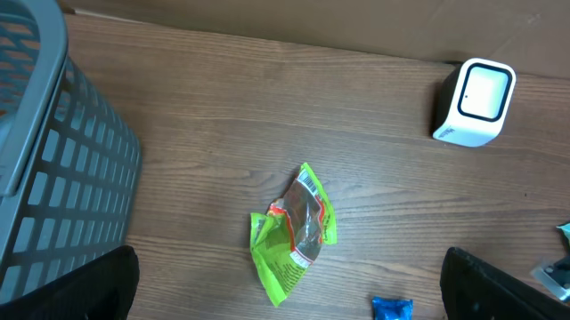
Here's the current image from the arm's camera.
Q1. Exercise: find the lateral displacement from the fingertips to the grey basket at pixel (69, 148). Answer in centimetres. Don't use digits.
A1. twenty-one centimetres left

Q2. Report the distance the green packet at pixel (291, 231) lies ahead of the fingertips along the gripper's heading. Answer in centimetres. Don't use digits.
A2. twenty-five centimetres

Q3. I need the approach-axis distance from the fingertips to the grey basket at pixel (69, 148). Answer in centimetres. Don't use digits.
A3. eighteen centimetres

